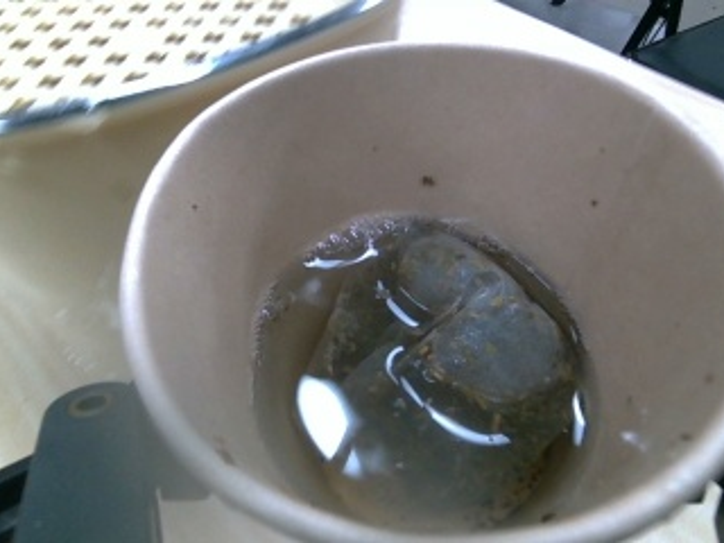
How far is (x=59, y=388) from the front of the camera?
0.19 metres

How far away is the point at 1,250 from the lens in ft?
0.75

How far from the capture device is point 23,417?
0.18 m

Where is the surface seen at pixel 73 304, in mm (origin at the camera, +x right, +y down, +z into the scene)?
(-123, 14, 209)

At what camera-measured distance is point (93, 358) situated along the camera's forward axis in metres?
0.19

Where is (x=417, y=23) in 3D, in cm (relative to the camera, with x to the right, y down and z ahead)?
(4.2, -18.5, 36.6)

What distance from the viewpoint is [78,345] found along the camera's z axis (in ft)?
0.65

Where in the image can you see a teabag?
[453,365]

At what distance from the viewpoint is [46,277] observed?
0.716ft

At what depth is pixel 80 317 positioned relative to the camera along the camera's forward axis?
205 millimetres

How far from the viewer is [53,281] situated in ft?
0.71

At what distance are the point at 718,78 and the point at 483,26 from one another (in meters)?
0.66
